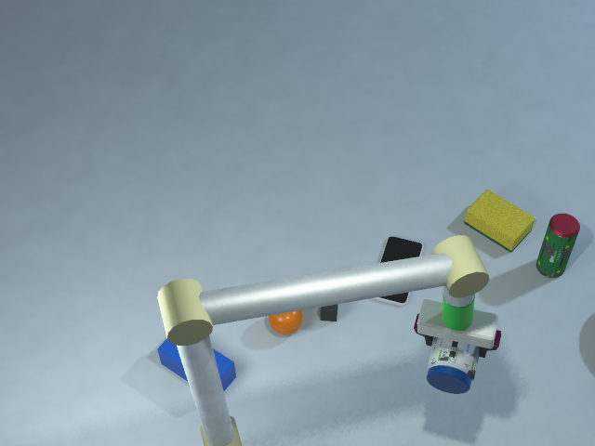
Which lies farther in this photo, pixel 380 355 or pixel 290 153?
pixel 290 153

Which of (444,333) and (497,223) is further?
(497,223)

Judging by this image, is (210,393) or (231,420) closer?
(210,393)

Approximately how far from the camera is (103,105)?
2016mm

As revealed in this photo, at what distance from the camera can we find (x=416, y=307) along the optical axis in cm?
168.9

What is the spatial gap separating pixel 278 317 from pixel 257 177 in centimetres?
36.9

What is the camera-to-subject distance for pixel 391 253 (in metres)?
1.753

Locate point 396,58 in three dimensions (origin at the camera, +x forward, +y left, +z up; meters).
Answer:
(2.088, -0.221, 0.369)

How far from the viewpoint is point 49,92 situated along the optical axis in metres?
2.043

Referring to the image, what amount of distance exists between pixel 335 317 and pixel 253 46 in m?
0.749

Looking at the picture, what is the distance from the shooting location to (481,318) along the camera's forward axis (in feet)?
4.296

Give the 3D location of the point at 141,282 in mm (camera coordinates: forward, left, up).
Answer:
(1734, 289, -110)

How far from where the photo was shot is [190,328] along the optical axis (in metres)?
1.090

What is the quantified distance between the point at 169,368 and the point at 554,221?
717 mm

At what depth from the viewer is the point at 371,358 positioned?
1627 millimetres

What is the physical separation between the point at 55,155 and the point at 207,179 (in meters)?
0.327

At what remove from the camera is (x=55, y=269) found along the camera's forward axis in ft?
5.756

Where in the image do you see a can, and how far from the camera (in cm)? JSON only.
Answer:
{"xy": [558, 245], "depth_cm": 163.9}
